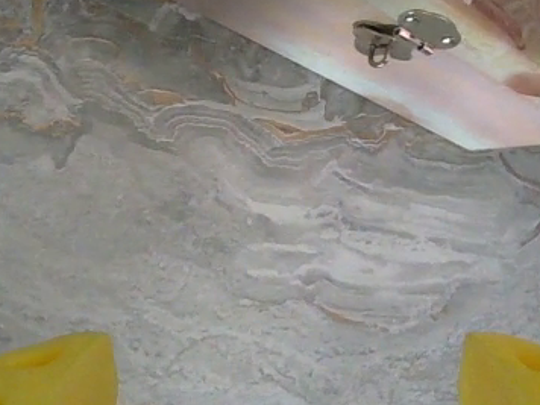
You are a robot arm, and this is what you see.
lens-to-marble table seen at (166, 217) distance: 8.4 inches
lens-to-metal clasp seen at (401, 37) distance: 7.1 inches
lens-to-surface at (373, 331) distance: 10.4 inches
